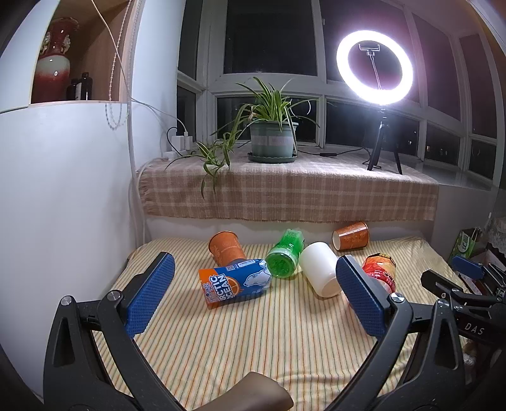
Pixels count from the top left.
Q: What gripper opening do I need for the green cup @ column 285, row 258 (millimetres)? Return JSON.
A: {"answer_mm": 58}
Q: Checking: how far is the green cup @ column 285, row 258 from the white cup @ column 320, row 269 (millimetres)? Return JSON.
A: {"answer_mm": 72}
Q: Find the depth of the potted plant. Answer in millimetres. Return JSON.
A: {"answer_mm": 506}
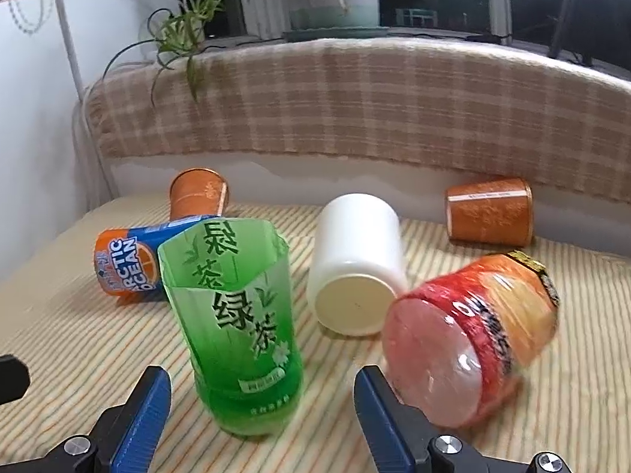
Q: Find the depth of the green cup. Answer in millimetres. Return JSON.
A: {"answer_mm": 155}
